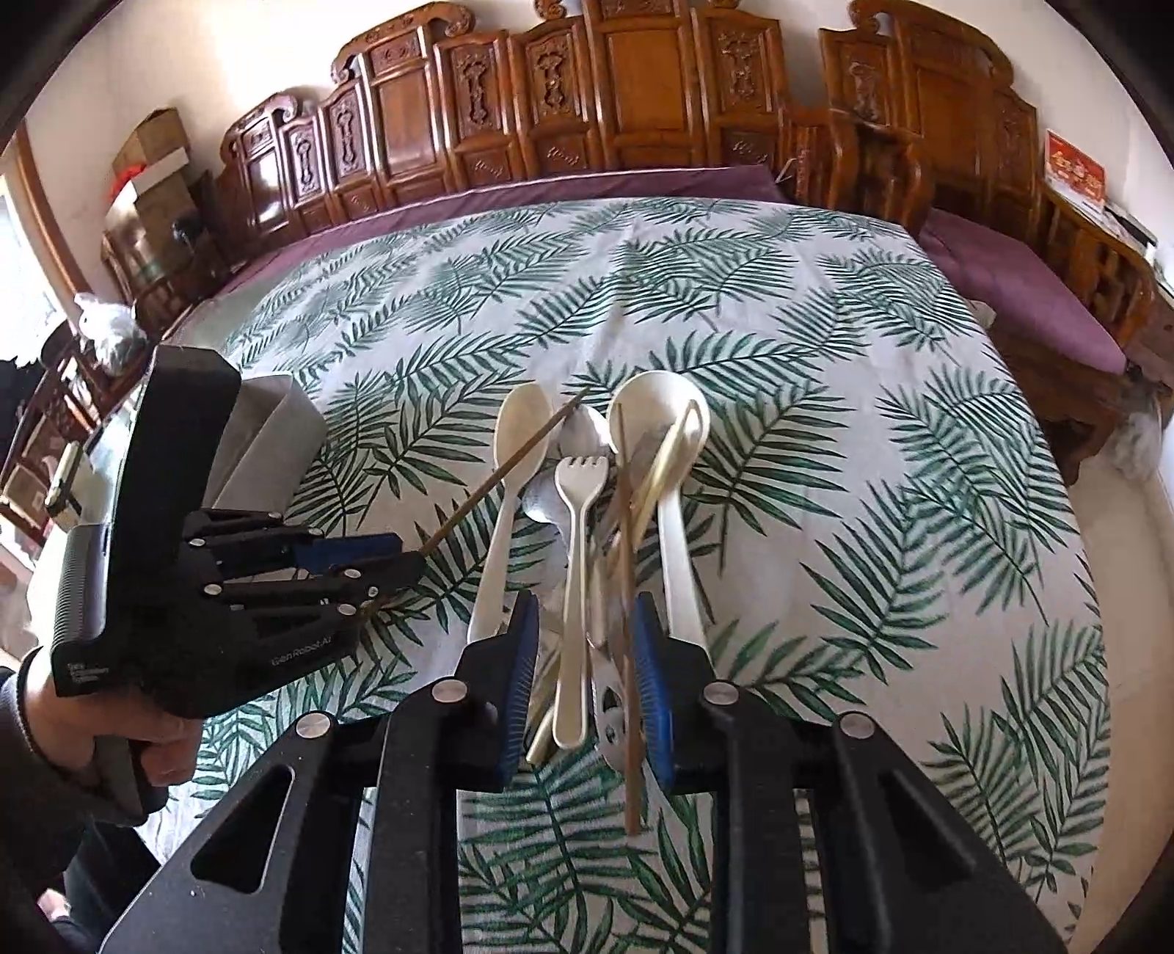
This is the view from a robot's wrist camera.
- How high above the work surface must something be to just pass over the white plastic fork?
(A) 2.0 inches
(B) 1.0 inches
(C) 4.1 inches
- (B)
